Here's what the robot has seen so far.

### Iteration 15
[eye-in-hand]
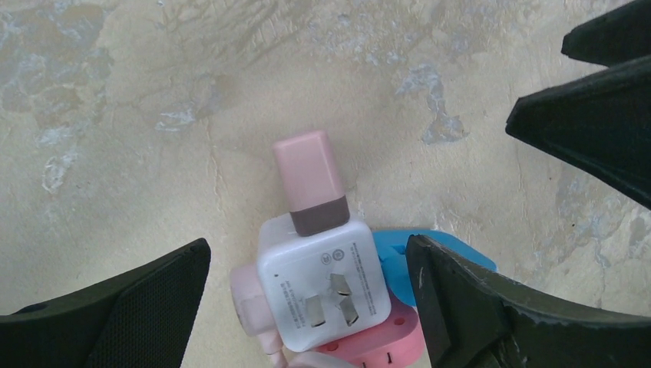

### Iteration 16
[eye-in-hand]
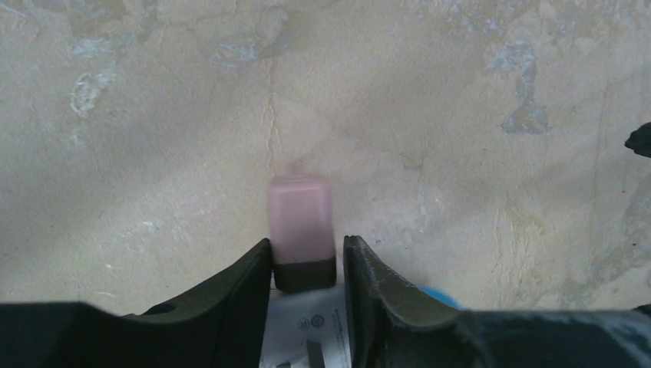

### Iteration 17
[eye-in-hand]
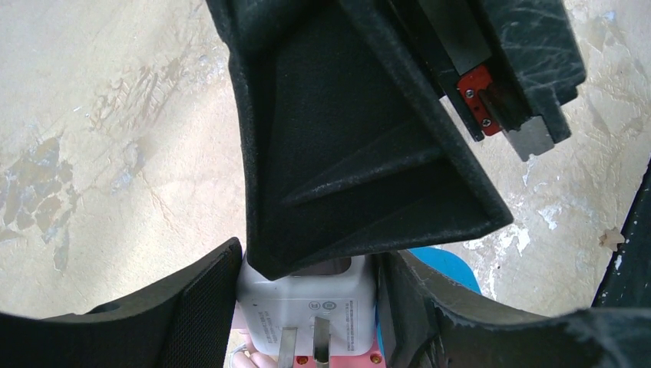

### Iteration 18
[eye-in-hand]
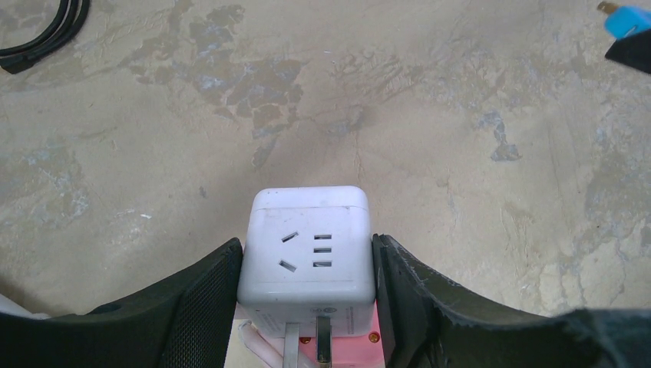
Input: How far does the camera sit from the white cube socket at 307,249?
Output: 5.5 inches, roughly.
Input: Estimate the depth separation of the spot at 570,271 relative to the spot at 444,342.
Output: That's about 9.8 inches.
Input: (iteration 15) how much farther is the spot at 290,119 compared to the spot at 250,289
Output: 2.3 inches.
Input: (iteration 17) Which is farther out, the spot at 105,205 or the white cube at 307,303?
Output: The spot at 105,205, I'd say.
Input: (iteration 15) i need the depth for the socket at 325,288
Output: It's roughly 6.1 inches from the lens.
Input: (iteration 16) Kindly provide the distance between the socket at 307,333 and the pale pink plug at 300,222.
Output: Best guess: 1.8 inches.
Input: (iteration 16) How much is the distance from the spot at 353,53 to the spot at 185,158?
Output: Approximately 4.3 inches.
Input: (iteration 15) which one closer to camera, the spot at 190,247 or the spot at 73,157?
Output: Pretty sure it's the spot at 190,247.
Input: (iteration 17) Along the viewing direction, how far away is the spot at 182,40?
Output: Roughly 11.3 inches from the viewpoint.
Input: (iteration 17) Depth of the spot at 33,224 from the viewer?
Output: Looks like 10.8 inches.
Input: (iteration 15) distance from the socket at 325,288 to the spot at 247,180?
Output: Looks like 3.6 inches.
